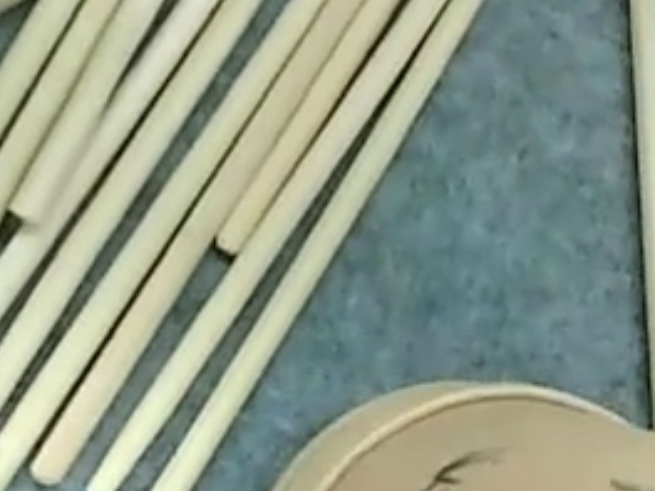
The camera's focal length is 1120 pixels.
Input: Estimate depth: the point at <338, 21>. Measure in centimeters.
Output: 22.5 centimeters.
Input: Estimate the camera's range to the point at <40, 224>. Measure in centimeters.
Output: 21.0 centimeters.
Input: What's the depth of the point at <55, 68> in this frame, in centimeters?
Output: 21.7 centimeters.
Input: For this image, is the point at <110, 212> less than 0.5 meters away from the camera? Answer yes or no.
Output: Yes.
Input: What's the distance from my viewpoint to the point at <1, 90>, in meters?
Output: 0.215 meters.
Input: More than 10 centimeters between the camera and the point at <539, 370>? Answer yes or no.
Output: Yes.
